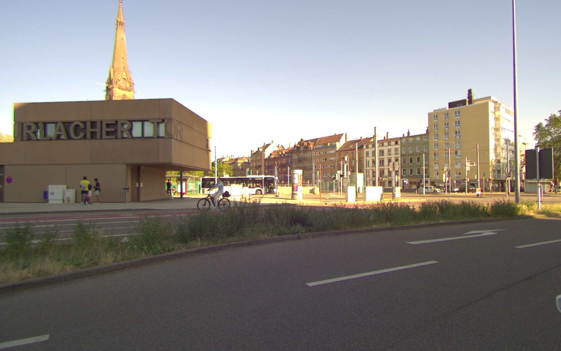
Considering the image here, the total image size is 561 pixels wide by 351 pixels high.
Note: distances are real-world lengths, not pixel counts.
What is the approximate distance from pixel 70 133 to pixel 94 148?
2.22 metres

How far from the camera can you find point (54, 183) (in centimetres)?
2246

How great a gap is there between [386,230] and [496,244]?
2753 mm

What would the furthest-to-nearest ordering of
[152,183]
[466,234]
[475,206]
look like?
[152,183], [475,206], [466,234]

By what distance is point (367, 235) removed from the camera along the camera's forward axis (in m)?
8.28

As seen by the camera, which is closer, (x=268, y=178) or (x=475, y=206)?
(x=475, y=206)

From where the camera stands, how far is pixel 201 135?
28636 millimetres

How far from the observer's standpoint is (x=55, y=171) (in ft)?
75.4

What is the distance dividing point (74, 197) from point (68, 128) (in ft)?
17.1

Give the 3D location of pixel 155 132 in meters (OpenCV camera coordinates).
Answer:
(-9.37, -3.14, 22.54)

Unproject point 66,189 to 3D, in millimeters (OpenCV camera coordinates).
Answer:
(-16052, 1022, 22410)

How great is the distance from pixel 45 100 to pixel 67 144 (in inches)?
148

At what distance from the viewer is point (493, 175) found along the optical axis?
7863 centimetres

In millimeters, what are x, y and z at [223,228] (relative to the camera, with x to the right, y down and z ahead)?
(-1415, 1262, 7436)

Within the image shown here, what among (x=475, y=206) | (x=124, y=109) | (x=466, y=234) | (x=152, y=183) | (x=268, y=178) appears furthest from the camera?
(x=268, y=178)

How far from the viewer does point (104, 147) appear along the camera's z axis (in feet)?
74.6

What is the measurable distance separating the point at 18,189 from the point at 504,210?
3184 centimetres

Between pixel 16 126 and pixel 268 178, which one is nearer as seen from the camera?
pixel 16 126

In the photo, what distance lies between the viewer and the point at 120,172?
22514 millimetres

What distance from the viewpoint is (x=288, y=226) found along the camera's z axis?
930 centimetres

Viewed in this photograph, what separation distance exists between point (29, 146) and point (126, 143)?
798 centimetres

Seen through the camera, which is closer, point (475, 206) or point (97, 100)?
point (475, 206)

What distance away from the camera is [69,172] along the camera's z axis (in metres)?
22.9
